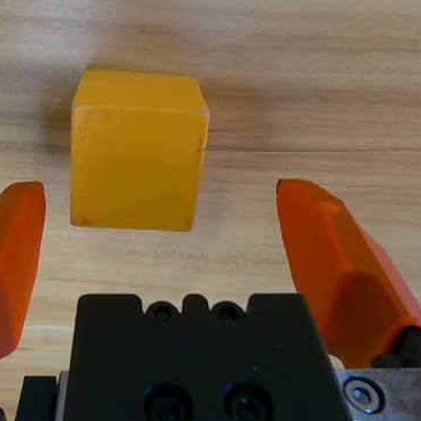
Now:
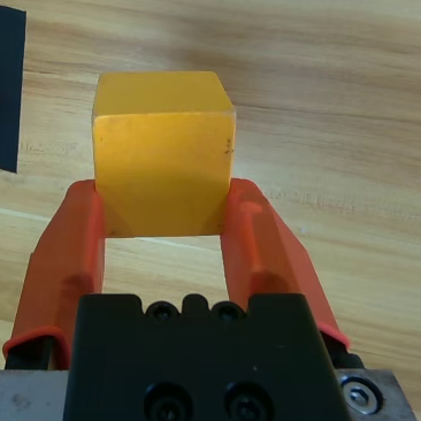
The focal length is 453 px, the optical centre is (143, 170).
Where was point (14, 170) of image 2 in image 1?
out of view
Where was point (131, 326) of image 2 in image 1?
on the gripper
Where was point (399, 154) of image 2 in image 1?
out of view
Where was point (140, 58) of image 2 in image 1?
hidden
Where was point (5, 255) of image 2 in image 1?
out of view
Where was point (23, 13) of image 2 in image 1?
out of view
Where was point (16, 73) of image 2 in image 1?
out of view
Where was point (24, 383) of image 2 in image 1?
on the gripper
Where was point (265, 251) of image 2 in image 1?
on the gripper
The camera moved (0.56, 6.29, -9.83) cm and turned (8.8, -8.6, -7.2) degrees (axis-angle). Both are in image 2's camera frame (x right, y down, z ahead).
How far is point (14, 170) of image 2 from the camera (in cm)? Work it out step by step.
Match in image 1: out of view, so can't triangulate
Estimated depth ~ 29.8 cm
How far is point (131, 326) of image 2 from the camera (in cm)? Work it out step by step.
Match in image 1: it moves with the camera, so can't triangulate
Estimated depth ~ 7.7 cm
